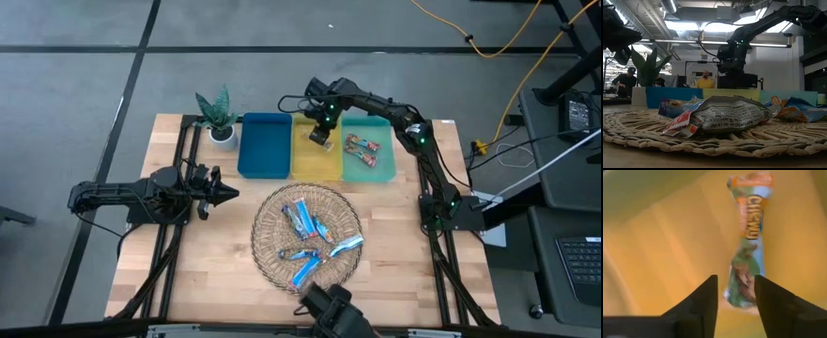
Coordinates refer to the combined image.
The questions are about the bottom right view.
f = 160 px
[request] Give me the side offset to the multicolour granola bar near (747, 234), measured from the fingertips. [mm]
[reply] right: 14
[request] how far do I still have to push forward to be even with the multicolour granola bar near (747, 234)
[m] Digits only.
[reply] 0.044
